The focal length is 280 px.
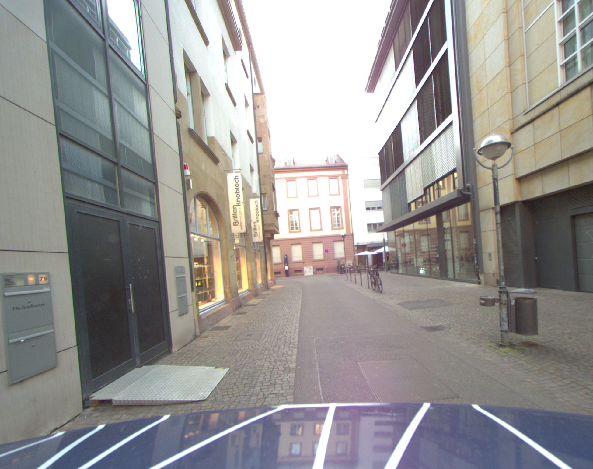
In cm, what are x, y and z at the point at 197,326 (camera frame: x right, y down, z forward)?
(-224, 216, 659)

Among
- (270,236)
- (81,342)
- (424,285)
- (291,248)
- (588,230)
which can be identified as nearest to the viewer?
(81,342)

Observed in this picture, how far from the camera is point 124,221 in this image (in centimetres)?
459

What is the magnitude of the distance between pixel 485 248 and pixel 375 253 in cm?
2857

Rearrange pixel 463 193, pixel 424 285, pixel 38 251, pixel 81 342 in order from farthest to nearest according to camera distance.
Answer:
pixel 424 285, pixel 463 193, pixel 81 342, pixel 38 251

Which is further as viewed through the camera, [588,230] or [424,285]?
[424,285]

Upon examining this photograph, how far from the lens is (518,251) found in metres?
8.92

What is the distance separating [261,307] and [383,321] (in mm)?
5310

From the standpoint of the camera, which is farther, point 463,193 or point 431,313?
point 463,193

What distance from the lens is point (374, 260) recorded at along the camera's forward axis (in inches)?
1511

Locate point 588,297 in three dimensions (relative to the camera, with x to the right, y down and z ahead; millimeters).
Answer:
(8506, 1768, 6814)

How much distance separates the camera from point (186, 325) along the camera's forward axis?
5925mm

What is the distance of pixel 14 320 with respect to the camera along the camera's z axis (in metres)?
2.74

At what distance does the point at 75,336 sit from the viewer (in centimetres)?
338

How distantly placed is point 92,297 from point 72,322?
0.52m

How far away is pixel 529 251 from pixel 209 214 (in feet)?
35.5

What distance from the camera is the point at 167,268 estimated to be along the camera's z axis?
5480 mm

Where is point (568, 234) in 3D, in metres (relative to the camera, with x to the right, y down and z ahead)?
(8.23, -0.03, 7.36)

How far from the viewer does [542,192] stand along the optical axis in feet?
25.7

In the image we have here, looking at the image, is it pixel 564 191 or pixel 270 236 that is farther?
pixel 270 236

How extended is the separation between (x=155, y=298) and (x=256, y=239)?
9295 mm

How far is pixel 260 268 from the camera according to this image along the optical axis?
17.4m

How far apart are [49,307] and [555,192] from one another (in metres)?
11.2
